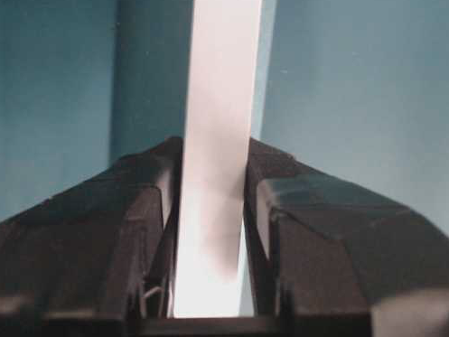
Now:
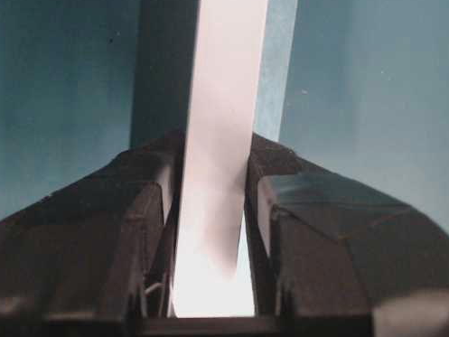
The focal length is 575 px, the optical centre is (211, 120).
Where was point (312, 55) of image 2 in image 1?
[286, 74]
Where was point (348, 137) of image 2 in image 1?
[319, 142]
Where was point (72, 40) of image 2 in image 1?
[86, 66]
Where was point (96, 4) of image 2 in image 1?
[105, 36]
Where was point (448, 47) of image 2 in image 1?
[399, 64]
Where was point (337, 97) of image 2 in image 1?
[309, 108]
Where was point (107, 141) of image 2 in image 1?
[116, 151]
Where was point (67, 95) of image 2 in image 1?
[82, 112]
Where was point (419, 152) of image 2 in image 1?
[381, 153]
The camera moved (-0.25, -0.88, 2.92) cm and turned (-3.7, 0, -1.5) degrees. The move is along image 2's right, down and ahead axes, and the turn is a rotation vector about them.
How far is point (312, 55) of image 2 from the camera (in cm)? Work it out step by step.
In image 1: (286, 74)
Lens distortion: small
With the camera's turn undone = (286, 74) rotated by (3.7, 0, 1.5) degrees = (288, 38)
Disparity in x = 288 - 312 = -24 px
Pixels from centre = 288 - 211 = 77 px
Depth = (focal length * move right - pixels from centre * move ahead) / disparity = (575 * (-0.25) - 77 * 2.92) / (-24) = (-143.75 - 224.84) / (-24) = -368.59 / (-24) = 15.4 cm
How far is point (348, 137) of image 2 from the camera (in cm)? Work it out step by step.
In image 1: (319, 142)
Lens distortion: small
With the camera's turn undone = (319, 142) rotated by (3.7, 0, 1.5) degrees = (319, 108)
Disparity in x = 319 - 348 = -29 px
Pixels from centre = 319 - 211 = 108 px
Depth = (focal length * move right - pixels from centre * move ahead) / disparity = (575 * (-0.25) - 108 * 2.92) / (-29) = (-143.75 - 315.36) / (-29) = -459.11 / (-29) = 15.8 cm
